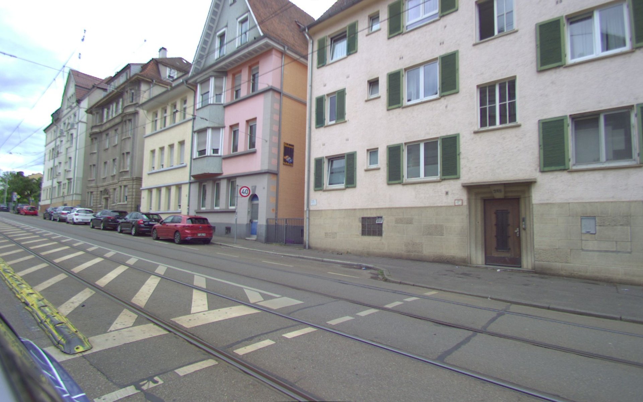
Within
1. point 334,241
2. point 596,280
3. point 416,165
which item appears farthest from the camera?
point 334,241

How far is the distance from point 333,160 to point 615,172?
31.8 ft

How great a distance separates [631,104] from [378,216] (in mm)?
7921

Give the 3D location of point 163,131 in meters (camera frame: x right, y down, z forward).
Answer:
(-12.91, -5.60, 28.14)

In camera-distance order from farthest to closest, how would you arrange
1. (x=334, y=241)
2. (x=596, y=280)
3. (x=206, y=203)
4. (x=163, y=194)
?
1. (x=163, y=194)
2. (x=206, y=203)
3. (x=334, y=241)
4. (x=596, y=280)

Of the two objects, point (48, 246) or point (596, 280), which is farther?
point (48, 246)

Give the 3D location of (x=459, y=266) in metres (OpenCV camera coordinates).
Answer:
(4.74, 2.14, 11.08)

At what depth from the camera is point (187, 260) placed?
12.4 metres

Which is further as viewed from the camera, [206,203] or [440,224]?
[206,203]

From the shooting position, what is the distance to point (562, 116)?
9502mm

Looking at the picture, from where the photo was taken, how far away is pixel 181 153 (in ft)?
84.3

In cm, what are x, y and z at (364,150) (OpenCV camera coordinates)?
(203, -201, 1399)

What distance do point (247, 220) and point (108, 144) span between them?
2846cm

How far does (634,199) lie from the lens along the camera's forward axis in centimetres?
838

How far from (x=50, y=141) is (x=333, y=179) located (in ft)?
211

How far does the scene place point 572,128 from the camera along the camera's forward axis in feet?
30.7

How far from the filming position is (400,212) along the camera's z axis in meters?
12.6

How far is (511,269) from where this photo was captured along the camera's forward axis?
1045cm

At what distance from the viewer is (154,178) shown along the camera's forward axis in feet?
91.8

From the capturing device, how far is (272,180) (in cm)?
1840

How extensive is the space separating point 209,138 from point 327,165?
9847 mm

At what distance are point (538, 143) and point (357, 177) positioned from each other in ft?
21.2

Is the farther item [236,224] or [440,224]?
[236,224]
